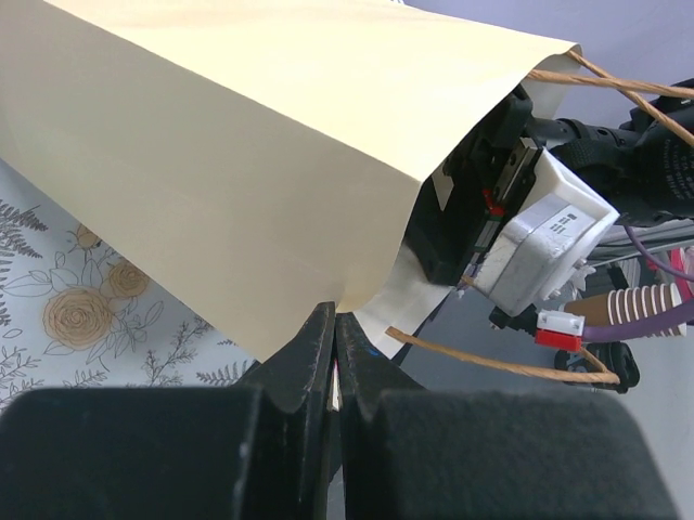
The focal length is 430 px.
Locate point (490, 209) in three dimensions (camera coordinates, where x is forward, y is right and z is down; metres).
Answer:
(0.221, 0.079, -0.028)

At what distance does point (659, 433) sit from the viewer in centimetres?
200.7

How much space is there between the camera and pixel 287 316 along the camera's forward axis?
0.155 meters

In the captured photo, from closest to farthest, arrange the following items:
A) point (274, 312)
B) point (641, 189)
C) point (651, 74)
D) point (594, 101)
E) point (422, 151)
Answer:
point (422, 151), point (274, 312), point (641, 189), point (651, 74), point (594, 101)

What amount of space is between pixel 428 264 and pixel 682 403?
2519 millimetres

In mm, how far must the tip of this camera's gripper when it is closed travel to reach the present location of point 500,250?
75

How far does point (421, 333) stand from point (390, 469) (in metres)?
0.500

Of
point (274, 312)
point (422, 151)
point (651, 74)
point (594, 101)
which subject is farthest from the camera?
point (594, 101)

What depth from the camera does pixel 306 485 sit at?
6.0cm

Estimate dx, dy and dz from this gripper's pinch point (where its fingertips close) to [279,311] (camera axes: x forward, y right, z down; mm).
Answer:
(7, -20, -1)

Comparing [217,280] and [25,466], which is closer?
[25,466]

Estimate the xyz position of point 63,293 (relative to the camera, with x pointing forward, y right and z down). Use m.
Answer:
(0.275, -0.180, 0.019)

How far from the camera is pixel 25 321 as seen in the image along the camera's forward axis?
259mm

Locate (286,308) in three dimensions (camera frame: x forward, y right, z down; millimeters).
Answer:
(154, -19, 16)

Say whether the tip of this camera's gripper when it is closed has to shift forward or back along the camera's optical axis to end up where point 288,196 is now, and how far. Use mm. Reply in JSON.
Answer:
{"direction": "back", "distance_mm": 21}

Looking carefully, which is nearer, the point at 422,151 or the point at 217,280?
the point at 422,151

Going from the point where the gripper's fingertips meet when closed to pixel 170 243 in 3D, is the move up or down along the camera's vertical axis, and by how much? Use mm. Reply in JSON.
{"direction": "up", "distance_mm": 26}

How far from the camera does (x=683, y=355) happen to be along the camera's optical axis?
2.253 metres

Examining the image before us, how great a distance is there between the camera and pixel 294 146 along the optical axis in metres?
0.120

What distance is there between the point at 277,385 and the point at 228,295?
9.3cm

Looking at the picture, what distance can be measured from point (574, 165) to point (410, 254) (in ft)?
0.340

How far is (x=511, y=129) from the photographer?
0.611 feet

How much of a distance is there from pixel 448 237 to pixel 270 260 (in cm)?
14.7

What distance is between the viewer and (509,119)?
182 mm

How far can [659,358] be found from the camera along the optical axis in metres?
2.333

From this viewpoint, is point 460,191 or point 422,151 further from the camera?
point 460,191

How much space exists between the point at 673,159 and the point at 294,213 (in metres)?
0.191
